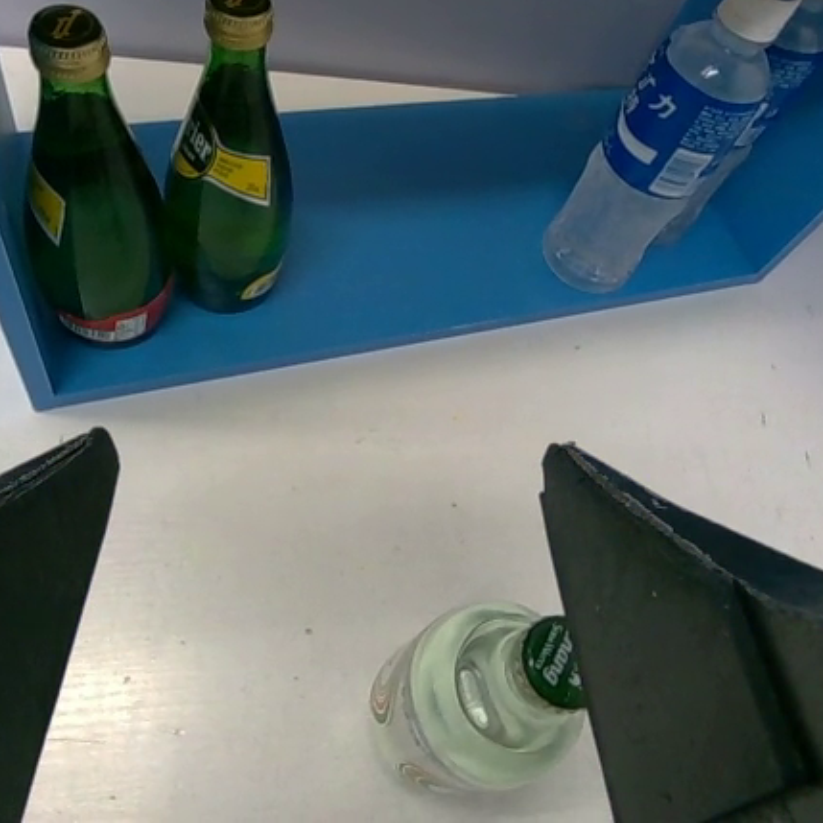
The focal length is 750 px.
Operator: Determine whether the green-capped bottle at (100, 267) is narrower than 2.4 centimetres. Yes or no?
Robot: no
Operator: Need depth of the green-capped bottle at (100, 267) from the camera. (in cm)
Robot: ~36.1 centimetres
